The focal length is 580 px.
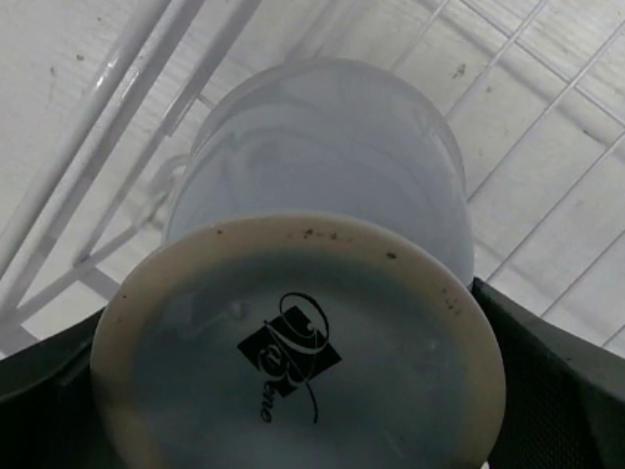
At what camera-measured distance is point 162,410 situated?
0.10 metres

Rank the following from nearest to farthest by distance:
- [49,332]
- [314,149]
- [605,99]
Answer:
1. [314,149]
2. [605,99]
3. [49,332]

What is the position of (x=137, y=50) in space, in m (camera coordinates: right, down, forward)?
(-0.078, -0.082, 0.257)

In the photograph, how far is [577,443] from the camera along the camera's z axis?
82 millimetres

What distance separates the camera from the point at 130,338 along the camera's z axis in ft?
0.30

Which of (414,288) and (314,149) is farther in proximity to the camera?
(314,149)

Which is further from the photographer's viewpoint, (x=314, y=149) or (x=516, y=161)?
(x=516, y=161)

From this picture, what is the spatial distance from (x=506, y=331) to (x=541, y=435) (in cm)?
2.1

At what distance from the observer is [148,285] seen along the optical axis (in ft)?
0.29

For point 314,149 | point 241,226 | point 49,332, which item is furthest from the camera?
point 49,332

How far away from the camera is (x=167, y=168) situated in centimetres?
27.2

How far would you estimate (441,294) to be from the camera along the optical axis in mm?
86

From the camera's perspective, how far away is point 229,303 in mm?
89

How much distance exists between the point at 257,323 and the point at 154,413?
0.02m

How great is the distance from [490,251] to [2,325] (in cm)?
25.5

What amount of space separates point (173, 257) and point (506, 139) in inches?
7.79

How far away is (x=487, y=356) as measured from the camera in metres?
0.09

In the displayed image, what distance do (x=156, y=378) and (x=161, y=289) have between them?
0.02 m

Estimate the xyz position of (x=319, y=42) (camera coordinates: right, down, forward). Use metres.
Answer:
(0.003, -0.083, 0.245)

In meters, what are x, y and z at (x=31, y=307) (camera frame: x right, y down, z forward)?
(-0.148, 0.038, 0.307)

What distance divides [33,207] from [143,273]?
0.760ft

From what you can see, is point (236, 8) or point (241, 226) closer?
point (241, 226)

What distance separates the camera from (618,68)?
0.23m
